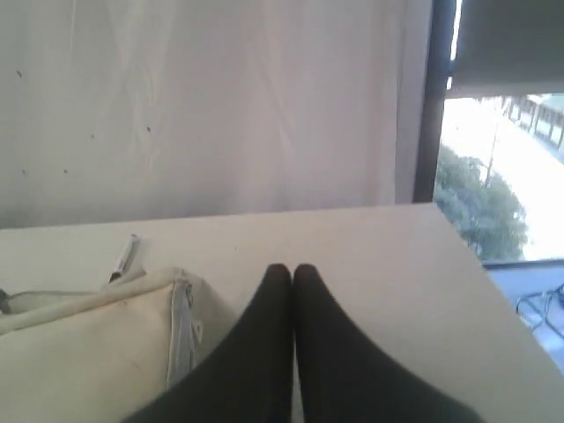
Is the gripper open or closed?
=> It looks closed.
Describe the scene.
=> A pale table stands in front of a whitish partition, with a cream fabric bag on its left side and a thin grey object behind the bag. The dark gripper points in from the bottom of the view. On the right, a window with a dark shade shows greenery and bright daylight outside.
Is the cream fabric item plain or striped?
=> Plain
how far away is the spot at pixel column 496, row 342 from the camera in this shot
Answer in inches.
=> approx. 18.4 inches
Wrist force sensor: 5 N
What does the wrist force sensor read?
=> The wrist force sensor reads 5 N.
